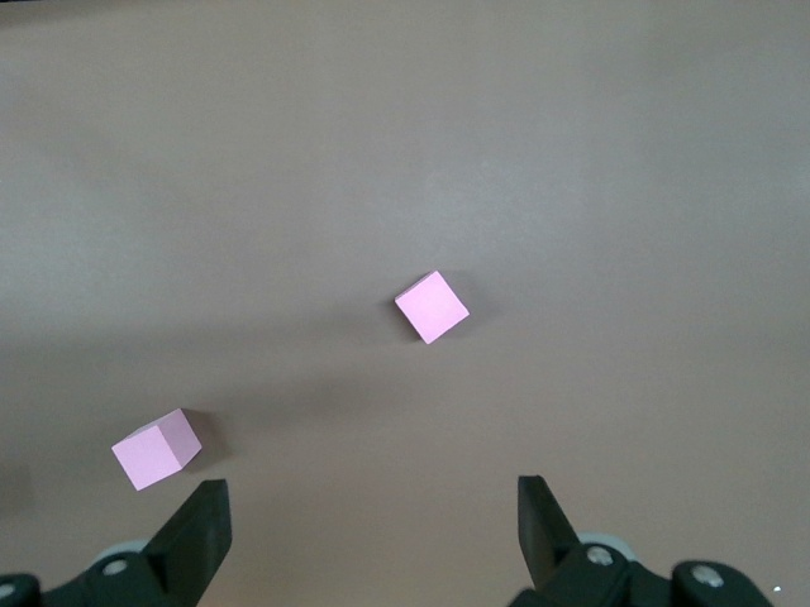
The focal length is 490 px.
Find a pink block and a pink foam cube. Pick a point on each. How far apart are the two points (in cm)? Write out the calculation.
Pink block: pixel (432, 306), depth ≈ 55.7 cm
Pink foam cube: pixel (156, 452), depth ≈ 55.6 cm
Offset across the image ≈ 35.7 cm
Depth offset = 55.7 − 55.6 = 0.1 cm
Total distance = √(offset across the image² + depth offset²) = √(35.7² + 0.1²) = 35.7 cm
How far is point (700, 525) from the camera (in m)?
0.647
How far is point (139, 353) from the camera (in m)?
0.609
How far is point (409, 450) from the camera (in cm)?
63.0
